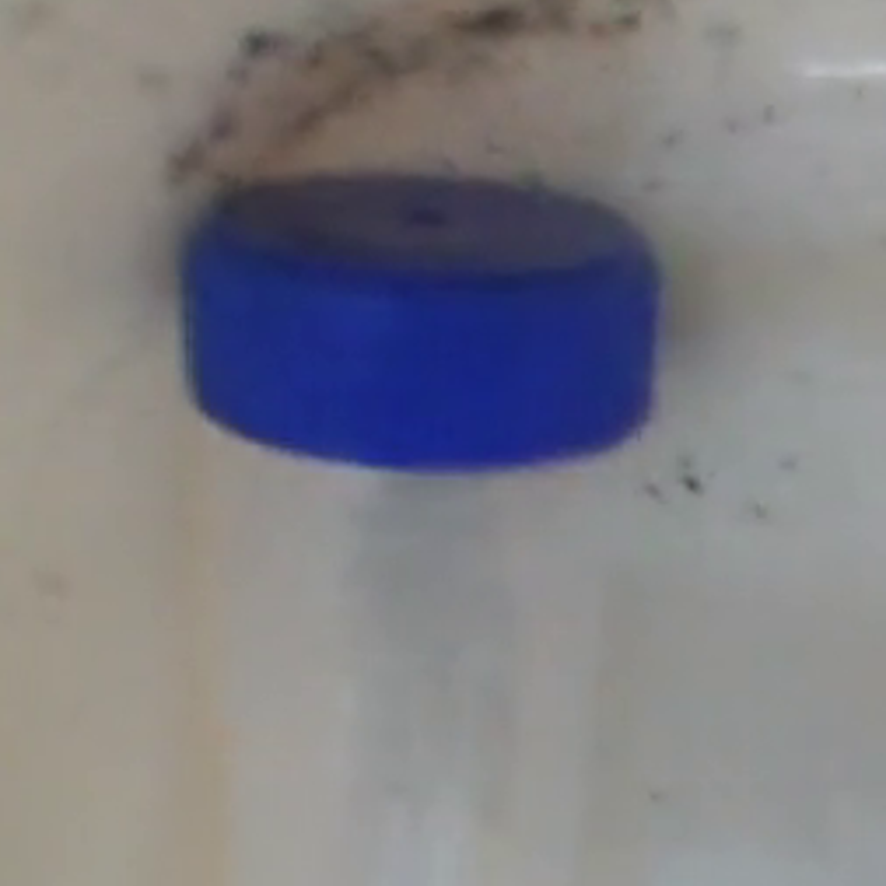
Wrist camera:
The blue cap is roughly 3.2 cm across.
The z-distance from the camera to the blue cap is 11.0 cm.
